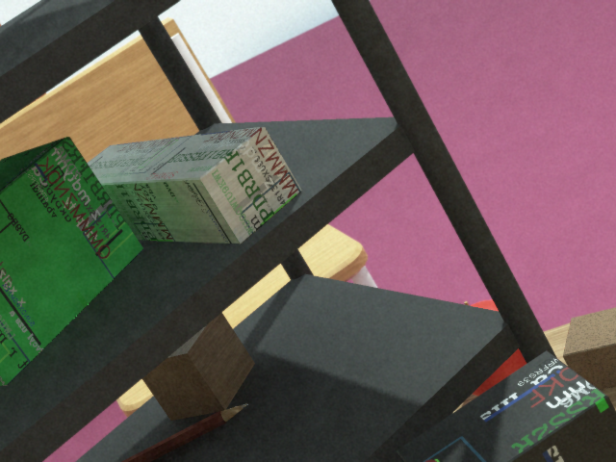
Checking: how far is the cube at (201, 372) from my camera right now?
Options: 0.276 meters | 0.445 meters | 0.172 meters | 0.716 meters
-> 0.716 meters
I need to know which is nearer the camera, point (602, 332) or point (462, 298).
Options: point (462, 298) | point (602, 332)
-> point (602, 332)
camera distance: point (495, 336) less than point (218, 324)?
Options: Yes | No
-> Yes
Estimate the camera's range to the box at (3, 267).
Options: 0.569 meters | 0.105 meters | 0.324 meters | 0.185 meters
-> 0.569 meters
